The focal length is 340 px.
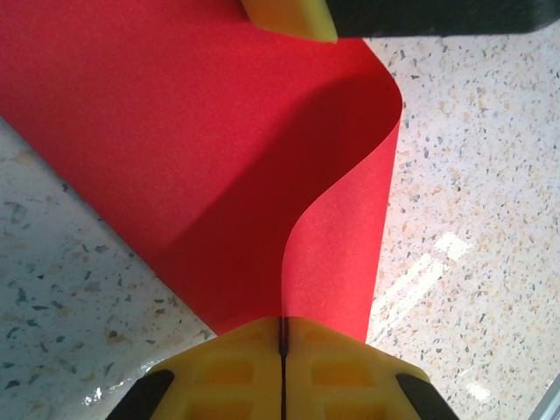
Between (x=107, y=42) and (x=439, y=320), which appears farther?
(x=439, y=320)

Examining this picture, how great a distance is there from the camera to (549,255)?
0.656 feet

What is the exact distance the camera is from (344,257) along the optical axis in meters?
0.111

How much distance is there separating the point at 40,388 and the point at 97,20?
0.293ft

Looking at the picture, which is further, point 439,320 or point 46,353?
point 439,320

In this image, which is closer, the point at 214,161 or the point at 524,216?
the point at 214,161

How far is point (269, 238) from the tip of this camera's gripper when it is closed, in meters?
0.028

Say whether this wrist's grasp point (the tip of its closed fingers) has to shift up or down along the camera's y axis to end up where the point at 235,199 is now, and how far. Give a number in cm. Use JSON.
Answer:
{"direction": "up", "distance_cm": 3.7}

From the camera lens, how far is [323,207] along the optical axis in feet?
0.350

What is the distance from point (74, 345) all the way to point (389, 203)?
0.368 feet

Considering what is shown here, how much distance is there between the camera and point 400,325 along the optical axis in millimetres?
144

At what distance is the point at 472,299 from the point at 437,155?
0.255 feet

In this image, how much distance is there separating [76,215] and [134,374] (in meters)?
0.047

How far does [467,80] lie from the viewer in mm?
146

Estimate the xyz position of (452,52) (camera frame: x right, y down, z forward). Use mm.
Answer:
(71, -65, 139)

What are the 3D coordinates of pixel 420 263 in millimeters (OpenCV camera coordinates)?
(60, 23, 145)

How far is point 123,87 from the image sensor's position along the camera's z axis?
8.0 centimetres

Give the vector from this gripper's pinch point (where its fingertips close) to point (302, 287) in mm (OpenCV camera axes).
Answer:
(6, -10, 12)

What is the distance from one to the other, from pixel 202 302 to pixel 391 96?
3.50 inches

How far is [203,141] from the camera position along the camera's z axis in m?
0.091

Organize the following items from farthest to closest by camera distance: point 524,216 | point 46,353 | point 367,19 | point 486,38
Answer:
1. point 524,216
2. point 486,38
3. point 46,353
4. point 367,19

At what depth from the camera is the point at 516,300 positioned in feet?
0.616

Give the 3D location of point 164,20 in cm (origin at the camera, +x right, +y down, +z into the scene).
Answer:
(-2.9, -4.7, 8.3)

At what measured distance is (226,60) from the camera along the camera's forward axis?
9.1cm

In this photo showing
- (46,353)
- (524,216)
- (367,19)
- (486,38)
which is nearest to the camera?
(367,19)

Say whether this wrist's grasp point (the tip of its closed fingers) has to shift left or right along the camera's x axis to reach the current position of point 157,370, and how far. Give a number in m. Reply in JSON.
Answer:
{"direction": "left", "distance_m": 0.024}

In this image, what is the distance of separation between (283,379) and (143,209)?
2.06 inches
